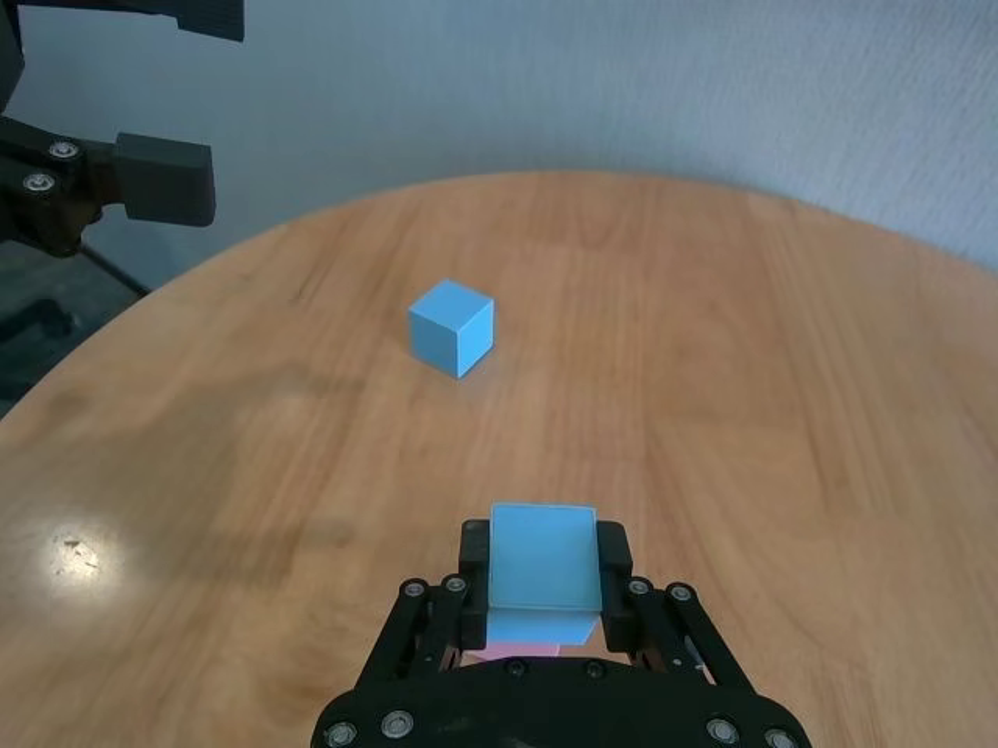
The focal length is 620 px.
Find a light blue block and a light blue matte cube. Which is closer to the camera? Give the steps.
Light blue block: at (546, 596), depth ≈ 14.8 cm
Light blue matte cube: at (452, 320), depth ≈ 28.5 cm
Comparison: 14.8 < 28.5
Closer: light blue block
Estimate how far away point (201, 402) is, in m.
0.283
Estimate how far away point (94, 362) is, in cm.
29.9
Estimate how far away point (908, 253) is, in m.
0.396
